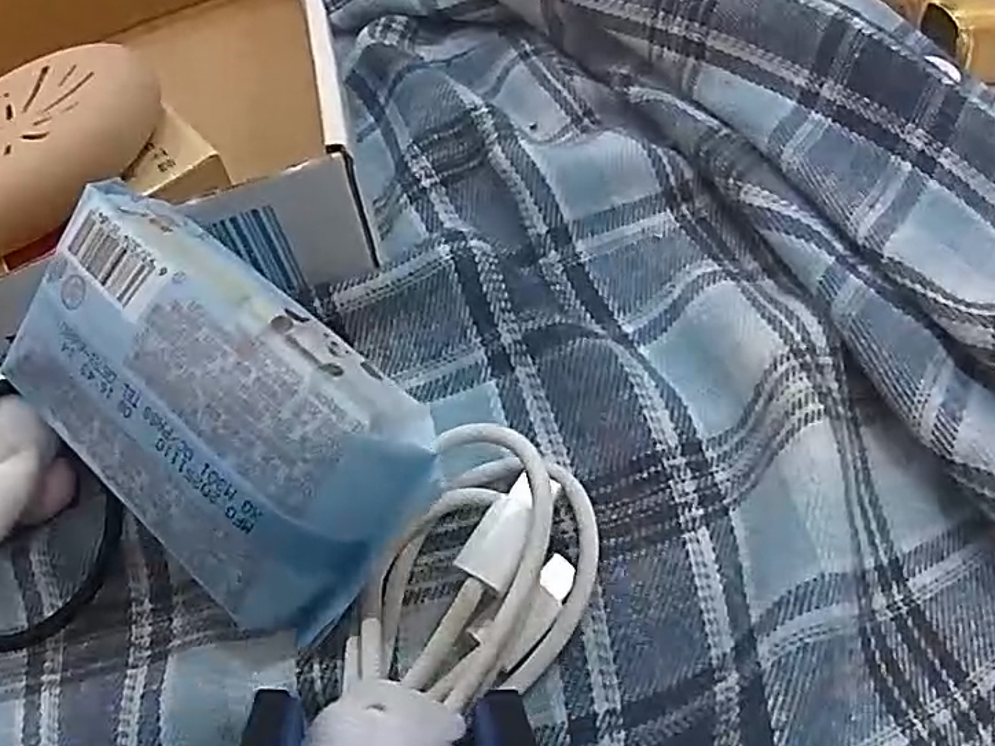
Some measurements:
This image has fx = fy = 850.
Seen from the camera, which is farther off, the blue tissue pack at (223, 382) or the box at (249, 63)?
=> box
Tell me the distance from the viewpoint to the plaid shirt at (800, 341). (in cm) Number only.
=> 13.8
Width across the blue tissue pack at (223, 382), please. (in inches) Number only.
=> 1.7
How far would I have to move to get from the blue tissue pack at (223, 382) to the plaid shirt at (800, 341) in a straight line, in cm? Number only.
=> 10.1
